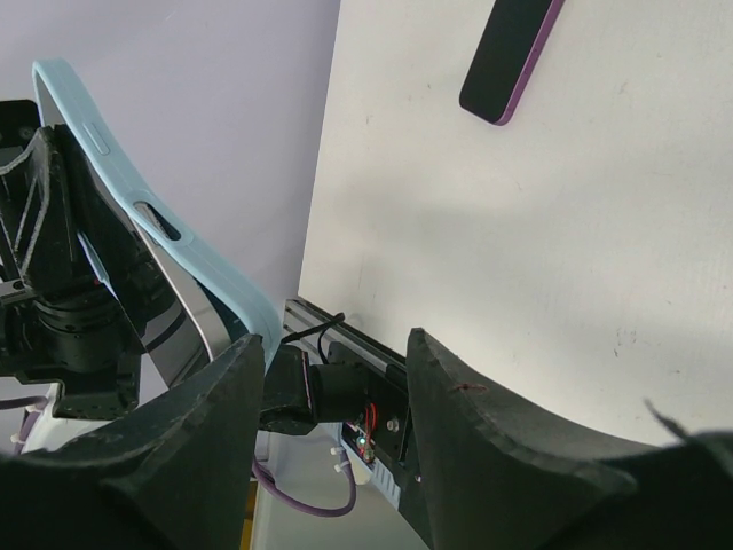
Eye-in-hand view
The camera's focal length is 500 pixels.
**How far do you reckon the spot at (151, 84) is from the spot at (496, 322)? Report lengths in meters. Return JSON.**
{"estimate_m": 0.59}

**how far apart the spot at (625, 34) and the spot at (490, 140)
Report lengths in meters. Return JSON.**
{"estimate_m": 0.12}

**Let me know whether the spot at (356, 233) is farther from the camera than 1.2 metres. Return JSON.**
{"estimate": false}

